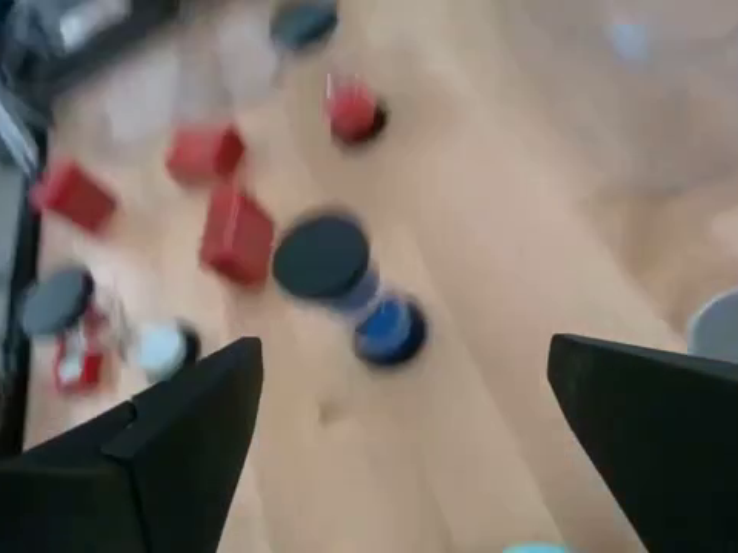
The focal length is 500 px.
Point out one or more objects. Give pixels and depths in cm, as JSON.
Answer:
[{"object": "black-and-blue timer", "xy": [343, 284], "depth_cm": 20.5}]

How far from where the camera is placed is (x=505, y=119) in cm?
34.2

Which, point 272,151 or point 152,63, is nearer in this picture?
point 272,151

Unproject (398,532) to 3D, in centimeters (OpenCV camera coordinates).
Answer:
(1.5, 12.7, 24.8)

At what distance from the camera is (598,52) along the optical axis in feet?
1.11

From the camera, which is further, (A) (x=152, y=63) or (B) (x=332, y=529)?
(A) (x=152, y=63)

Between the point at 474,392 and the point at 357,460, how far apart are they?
0.07m

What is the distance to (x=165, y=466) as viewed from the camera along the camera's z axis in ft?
0.21

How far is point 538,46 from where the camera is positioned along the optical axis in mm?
361

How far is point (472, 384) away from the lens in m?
0.27

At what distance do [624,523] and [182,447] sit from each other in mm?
217

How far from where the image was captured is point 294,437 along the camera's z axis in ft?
0.96

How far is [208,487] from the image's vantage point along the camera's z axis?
7.9cm

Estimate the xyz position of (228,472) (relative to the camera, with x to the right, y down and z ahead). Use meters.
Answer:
(-0.024, 0.034, 0.086)

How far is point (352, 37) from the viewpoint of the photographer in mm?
447

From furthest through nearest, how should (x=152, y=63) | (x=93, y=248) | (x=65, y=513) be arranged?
(x=152, y=63) → (x=93, y=248) → (x=65, y=513)

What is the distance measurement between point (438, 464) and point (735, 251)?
0.604 ft

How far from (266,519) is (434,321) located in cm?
14.5
